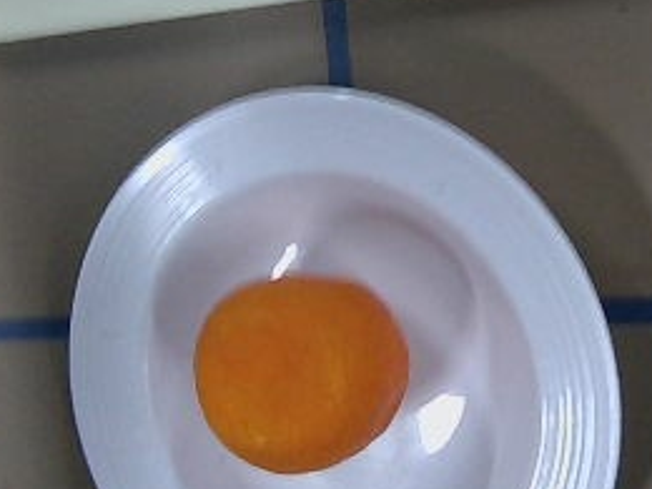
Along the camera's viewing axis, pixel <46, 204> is 51.8 centimetres out.
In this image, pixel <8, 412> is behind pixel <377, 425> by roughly 13.7 centimetres.
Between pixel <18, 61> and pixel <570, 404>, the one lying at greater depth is pixel <18, 61>.
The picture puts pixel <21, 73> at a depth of 51.5 centimetres.
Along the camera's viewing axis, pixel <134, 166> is 49.5 centimetres out.
